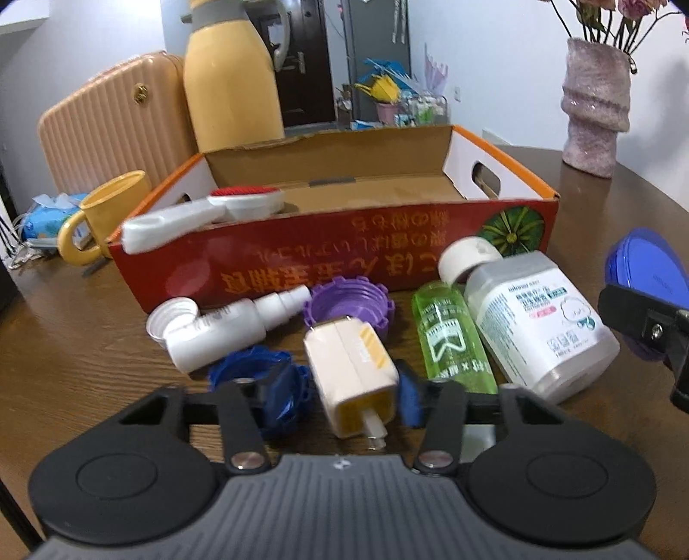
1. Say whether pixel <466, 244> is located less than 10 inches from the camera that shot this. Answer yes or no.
yes
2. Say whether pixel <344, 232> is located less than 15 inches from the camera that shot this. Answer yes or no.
yes
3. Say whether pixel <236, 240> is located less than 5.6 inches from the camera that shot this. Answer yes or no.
no
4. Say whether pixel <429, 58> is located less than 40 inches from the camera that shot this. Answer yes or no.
no
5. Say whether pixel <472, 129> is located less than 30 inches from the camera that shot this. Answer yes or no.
no
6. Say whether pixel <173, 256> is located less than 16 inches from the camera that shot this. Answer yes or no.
yes
